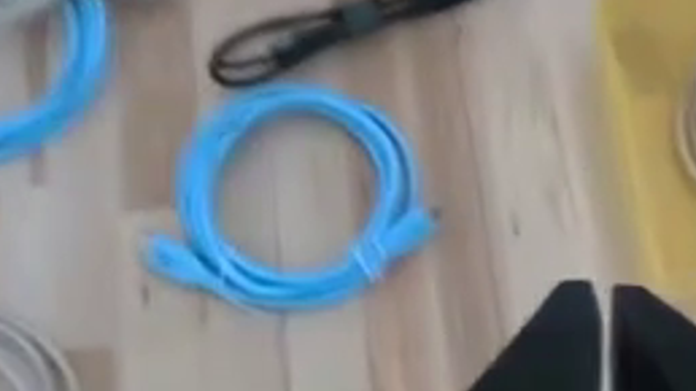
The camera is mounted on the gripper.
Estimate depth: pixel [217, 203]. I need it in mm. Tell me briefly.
From the lens, pixel [217, 203] is about 543 mm away.
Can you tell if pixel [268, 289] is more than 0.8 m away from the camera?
No.
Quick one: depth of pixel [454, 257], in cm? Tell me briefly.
Pixel [454, 257] appears at a camera distance of 51.2 cm.
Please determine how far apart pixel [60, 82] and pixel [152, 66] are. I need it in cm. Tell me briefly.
Taking depth into account, pixel [60, 82] and pixel [152, 66] are 5.3 cm apart.
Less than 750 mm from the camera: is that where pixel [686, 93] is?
Yes.
